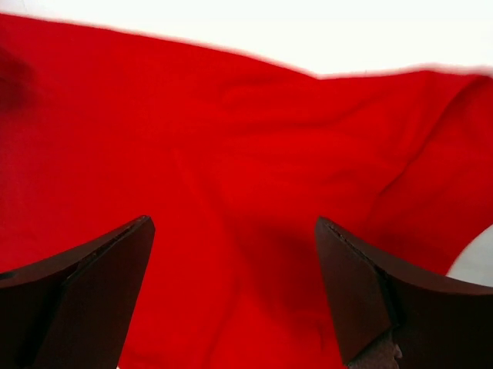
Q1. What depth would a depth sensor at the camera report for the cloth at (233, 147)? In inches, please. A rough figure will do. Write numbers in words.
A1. Eleven inches

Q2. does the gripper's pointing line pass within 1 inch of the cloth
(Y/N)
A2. N

